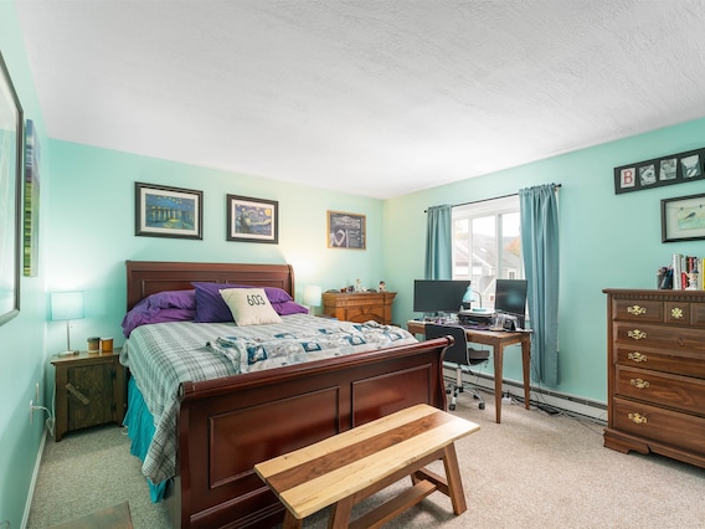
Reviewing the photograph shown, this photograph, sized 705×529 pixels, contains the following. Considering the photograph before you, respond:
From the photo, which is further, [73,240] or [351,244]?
[351,244]

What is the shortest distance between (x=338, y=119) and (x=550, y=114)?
5.20ft

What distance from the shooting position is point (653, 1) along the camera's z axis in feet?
5.29

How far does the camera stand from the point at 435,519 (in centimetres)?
186

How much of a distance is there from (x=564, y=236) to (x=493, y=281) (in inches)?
36.7

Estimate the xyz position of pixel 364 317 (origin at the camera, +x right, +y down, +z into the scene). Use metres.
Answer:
(0.15, 0.71, 4.79)

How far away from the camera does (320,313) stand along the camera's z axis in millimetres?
4719

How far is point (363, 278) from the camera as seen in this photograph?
5.31 m

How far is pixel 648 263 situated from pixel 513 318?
44.5 inches

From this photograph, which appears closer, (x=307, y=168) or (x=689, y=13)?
(x=689, y=13)

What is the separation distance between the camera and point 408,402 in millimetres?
2367

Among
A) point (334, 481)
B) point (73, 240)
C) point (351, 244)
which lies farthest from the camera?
point (351, 244)

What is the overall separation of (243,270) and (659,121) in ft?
13.0

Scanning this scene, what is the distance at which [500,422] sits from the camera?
10.2ft

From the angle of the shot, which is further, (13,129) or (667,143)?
(667,143)

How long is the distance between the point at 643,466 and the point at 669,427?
0.31 m

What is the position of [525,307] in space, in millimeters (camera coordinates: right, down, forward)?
(1726, 427, 3630)

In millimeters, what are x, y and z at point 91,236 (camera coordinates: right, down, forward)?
(-2411, -258, 3216)

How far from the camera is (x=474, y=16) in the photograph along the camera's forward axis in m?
1.68

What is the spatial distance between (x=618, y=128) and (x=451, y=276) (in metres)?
2.20

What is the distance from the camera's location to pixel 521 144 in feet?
10.9

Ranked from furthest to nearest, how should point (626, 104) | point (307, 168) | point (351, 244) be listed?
point (351, 244)
point (307, 168)
point (626, 104)

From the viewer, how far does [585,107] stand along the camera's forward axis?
2602 millimetres
